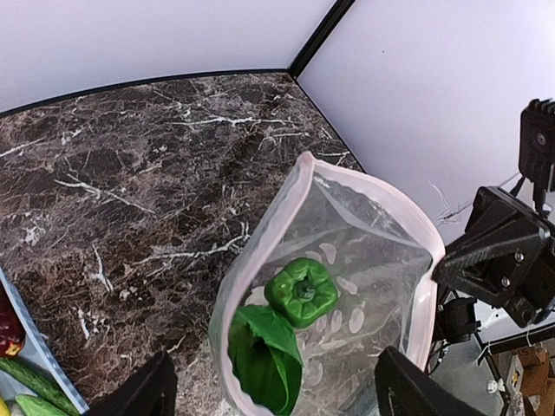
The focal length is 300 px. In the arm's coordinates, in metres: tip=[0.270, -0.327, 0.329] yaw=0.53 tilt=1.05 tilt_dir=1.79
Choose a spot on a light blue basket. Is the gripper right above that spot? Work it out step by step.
Light blue basket: at (48, 366)
Spot straight below the gripper: (161, 366)
Offset right in the picture ≈ -0.128 m
Offset up in the picture ≈ -0.022 m
Picture right, in the arm's axes = (cos(yaw), sin(yaw)) = (cos(0.53), sin(0.53)) = (0.863, 0.506)
Picture up, in the arm's axes = (-sin(yaw), cos(yaw)) = (-0.506, 0.863)
Move = offset right × picture right + offset up × picture up = -0.128 × (0.863, 0.506) + (-0.022) × (-0.506, 0.863) = (-0.099, -0.084) m
New position = tip + move = (0.270, -0.327) + (-0.099, -0.084) = (0.171, -0.411) m
Length of the move = √((-0.099)² + (-0.084)²) = 0.130 m
Lined up (within 0.02 m)? 0.130 ≥ 0.02, so no
